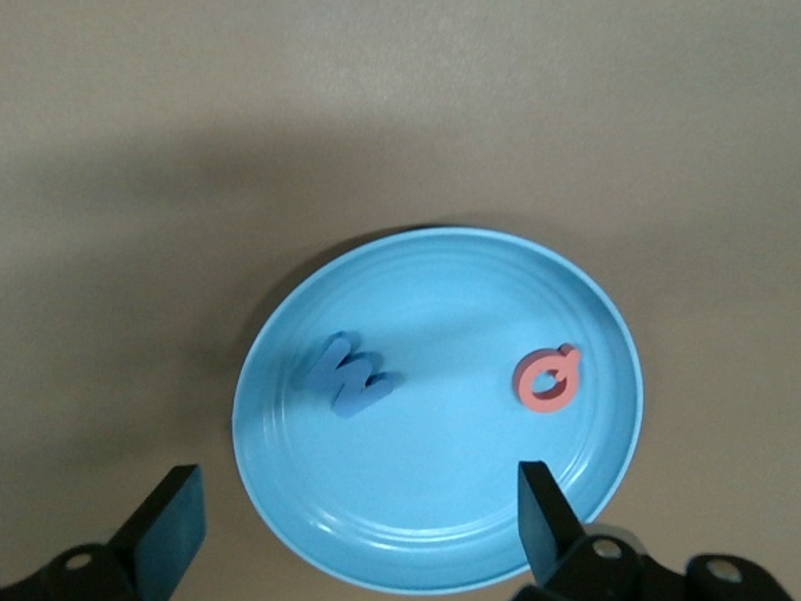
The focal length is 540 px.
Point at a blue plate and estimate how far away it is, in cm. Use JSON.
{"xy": [437, 495], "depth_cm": 28.9}
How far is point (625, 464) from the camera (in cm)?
26.8
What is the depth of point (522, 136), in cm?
24.5
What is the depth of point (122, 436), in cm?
26.9
